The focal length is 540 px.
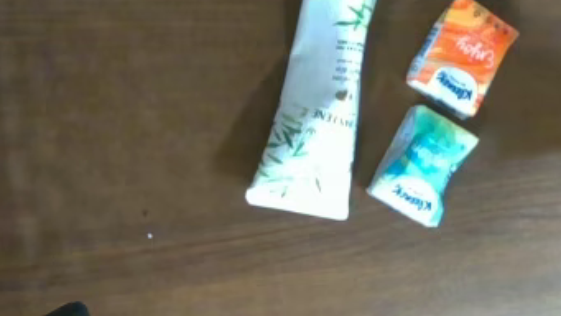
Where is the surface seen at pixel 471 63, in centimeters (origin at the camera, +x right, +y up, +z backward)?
(13.7, 6.8, -36.5)

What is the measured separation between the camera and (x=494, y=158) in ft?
1.289

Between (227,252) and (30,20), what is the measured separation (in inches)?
7.92

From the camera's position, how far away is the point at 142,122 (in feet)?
1.242

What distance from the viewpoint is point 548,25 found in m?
0.398

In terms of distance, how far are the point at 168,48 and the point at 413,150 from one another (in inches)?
7.16

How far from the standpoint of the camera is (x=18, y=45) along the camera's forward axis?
1.230 feet

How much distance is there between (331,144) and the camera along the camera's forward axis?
1.146ft

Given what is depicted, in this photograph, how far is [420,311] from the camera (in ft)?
1.271

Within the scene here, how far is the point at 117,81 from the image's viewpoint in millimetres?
378

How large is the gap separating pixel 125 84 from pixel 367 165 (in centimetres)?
17.6

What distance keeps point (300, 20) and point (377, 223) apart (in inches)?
6.06

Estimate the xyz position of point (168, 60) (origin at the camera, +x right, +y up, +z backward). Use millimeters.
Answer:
(-75, 67, -380)

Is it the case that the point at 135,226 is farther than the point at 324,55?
Yes

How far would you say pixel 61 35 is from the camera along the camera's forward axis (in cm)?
37.7

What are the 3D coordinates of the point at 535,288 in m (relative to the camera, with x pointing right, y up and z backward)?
(0.198, -0.102, -0.393)

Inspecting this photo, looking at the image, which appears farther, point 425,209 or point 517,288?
point 517,288

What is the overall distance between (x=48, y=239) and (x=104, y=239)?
34 millimetres

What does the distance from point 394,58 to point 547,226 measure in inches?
7.03

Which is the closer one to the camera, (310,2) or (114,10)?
(310,2)

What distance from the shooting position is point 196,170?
38.0 centimetres
